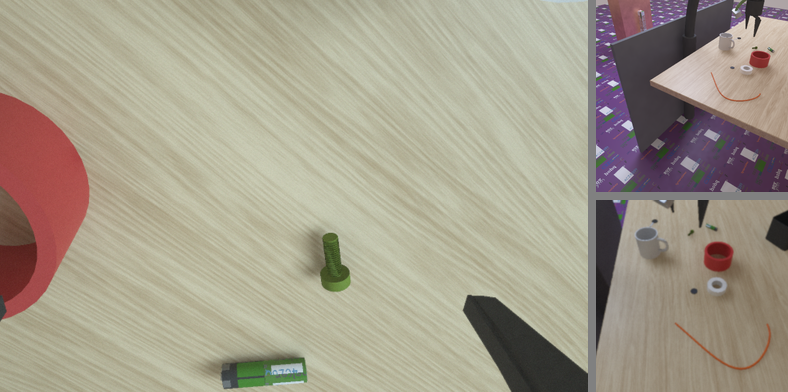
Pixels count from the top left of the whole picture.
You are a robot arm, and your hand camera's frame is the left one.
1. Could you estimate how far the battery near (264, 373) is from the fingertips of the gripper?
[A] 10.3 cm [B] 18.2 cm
B
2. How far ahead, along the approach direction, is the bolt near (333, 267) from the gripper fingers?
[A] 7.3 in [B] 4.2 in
B
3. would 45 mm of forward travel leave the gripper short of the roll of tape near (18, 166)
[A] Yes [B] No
A
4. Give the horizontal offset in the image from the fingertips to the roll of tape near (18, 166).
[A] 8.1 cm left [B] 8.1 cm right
A
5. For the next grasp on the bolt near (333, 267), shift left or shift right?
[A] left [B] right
B
